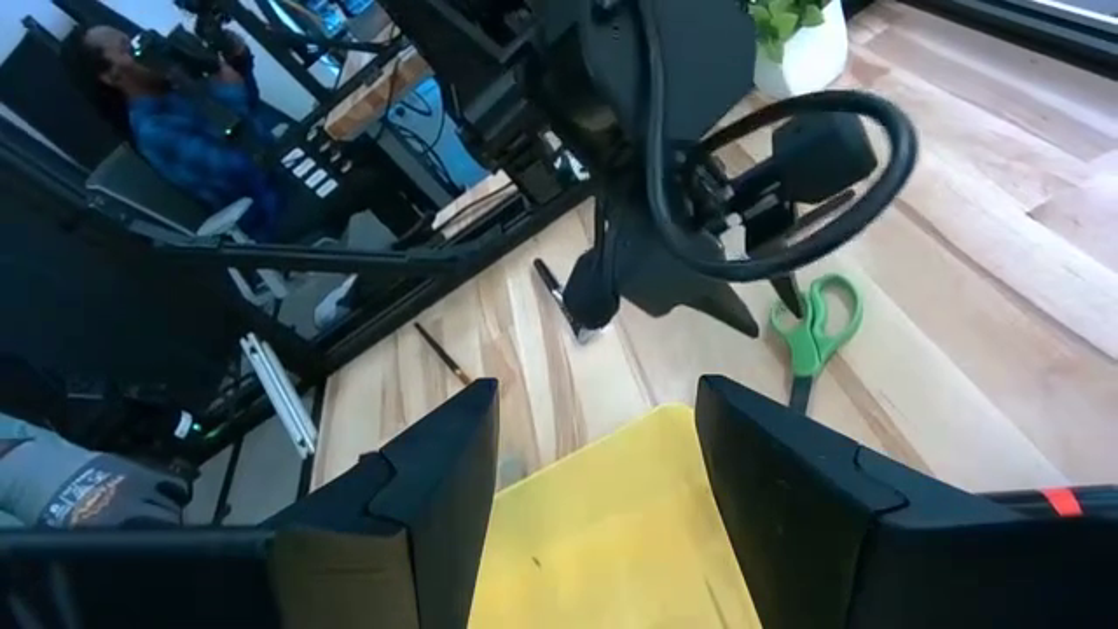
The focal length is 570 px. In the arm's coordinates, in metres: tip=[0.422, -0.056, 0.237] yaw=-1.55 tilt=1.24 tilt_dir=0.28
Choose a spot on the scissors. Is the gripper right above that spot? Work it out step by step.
Scissors: pixel (813, 346)
Spot straight below the gripper: below the image
Offset right in the image ≈ 0.019 m
Offset up in the image ≈ 0.173 m
Image right, in the arm's axes = (cos(yaw), sin(yaw)) = (cos(-1.55), sin(-1.55)) = (0.021, -1.000)
Image up, in the arm's axes = (-sin(yaw), cos(yaw)) = (1.000, 0.021)
Move = offset right * image right + offset up * image up = 0.019 * (0.021, -1.000) + 0.173 * (1.000, 0.021) = (0.173, -0.015) m
Target = tip + move = (0.422, -0.056) + (0.173, -0.015) = (0.595, -0.071) m
Length of the move = sqrt(0.173^2 + (-0.015)^2) = 0.174 m
Lined up (within 0.02 m)? 0.174 >= 0.02, so no
